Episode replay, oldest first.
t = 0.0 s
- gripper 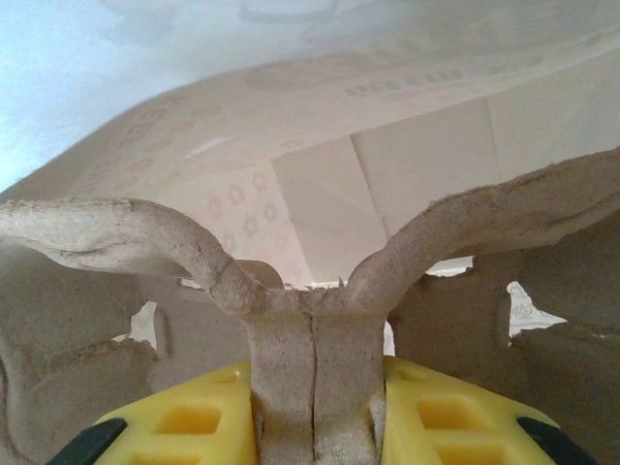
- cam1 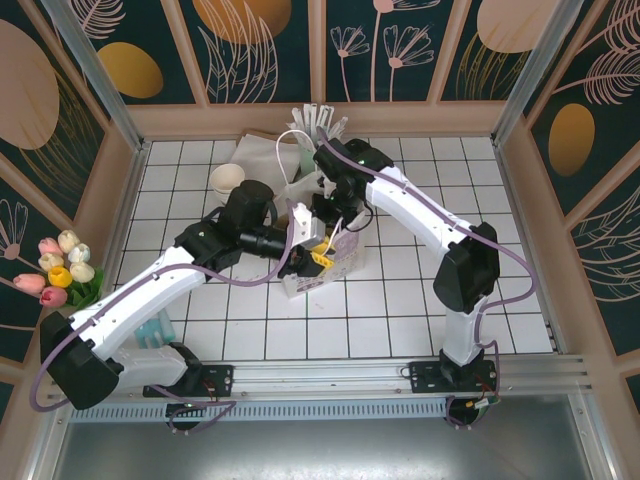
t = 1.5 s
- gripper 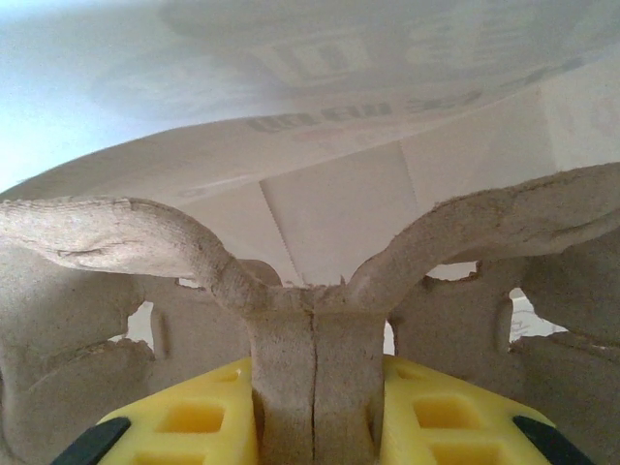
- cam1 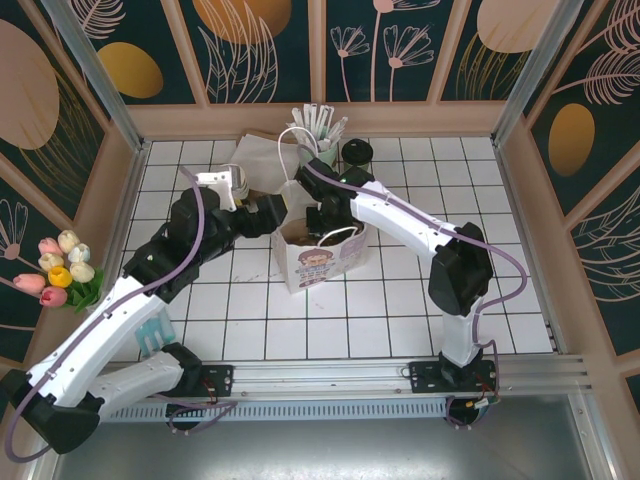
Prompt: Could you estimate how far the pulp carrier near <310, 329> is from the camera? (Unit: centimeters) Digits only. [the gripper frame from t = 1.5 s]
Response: 7.1

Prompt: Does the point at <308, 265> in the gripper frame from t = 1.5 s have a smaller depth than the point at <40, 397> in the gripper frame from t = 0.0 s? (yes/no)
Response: No.

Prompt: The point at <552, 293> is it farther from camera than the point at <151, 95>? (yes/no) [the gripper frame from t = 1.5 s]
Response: No.

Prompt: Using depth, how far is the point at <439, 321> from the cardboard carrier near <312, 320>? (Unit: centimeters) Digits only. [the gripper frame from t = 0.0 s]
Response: 4.7

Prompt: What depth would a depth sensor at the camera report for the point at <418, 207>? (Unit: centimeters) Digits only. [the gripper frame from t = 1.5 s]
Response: 20.3

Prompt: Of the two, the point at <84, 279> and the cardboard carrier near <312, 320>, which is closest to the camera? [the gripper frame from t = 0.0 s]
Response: cardboard carrier near <312, 320>

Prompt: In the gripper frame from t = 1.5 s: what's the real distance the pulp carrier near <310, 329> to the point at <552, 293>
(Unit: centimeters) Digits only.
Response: 7.7

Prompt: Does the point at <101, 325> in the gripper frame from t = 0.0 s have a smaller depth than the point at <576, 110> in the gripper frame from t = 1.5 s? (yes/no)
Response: Yes.

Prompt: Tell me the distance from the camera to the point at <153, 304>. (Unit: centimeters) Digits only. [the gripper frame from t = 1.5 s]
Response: 10.9

